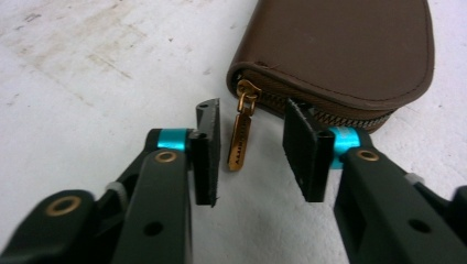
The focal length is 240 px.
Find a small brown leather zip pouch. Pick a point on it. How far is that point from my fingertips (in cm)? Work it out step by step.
Where the fingertips would meet: at (252, 145), depth ≈ 11.2 cm
Small brown leather zip pouch: at (337, 54), depth ≈ 10.0 cm
Ahead = object depth - fingertip depth = 10.0 - 11.2 = -1.2 cm
Right of the fingertips ≈ 3.5 cm
Down from the fingertips ≈ -3.9 cm
Total distance = sqrt(ahead^2 + right^2 + down^2) = sqrt((-1.2)^2 + 3.5^2 + (-3.9)^2) = 5.4 cm
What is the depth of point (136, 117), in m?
0.113
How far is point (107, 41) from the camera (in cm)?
13.3
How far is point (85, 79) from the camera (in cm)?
12.1
